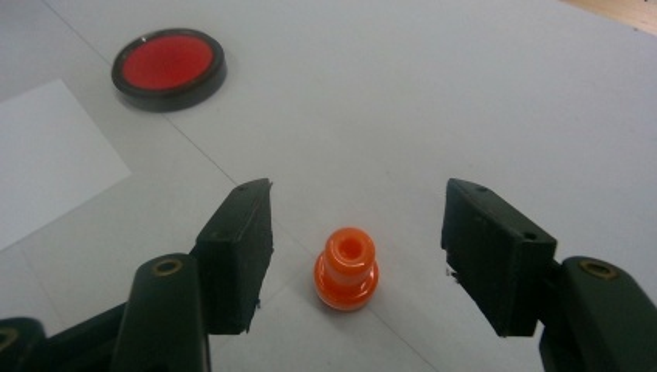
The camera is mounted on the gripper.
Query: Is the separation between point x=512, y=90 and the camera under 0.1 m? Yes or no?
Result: No.
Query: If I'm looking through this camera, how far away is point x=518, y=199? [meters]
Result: 0.172 m.
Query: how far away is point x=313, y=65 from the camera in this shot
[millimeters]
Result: 229 mm.
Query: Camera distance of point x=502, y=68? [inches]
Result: 9.0 in.
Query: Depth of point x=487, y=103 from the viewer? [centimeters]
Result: 21.0 cm.
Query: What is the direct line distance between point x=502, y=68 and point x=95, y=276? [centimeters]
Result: 26.6 cm.
